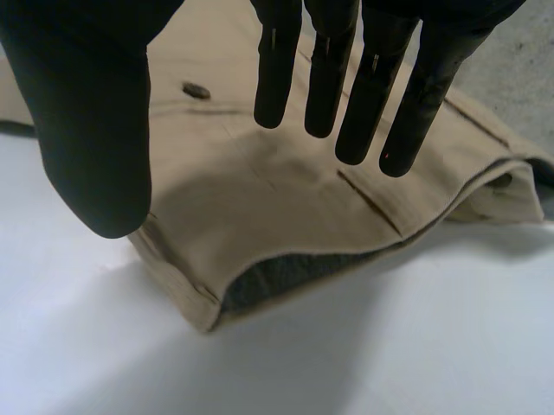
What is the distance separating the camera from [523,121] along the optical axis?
505 millimetres

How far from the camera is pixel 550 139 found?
490mm

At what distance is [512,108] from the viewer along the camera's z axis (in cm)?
51.0

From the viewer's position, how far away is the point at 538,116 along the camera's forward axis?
49.2 centimetres

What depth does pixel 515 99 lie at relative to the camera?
505 millimetres

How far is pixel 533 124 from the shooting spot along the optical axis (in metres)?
0.498
